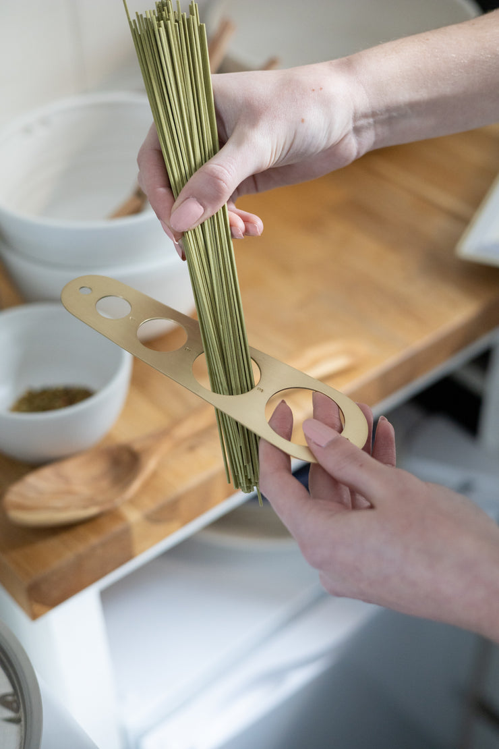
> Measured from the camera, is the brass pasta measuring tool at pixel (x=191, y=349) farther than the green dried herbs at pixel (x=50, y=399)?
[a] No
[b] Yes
[a]
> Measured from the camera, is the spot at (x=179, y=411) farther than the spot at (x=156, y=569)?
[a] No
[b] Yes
[a]
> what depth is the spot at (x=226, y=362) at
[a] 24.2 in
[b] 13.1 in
[a]
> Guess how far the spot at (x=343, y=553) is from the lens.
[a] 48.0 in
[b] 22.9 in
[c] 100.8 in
[b]
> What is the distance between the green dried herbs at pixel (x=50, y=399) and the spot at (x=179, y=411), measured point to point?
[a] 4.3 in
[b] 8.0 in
[a]
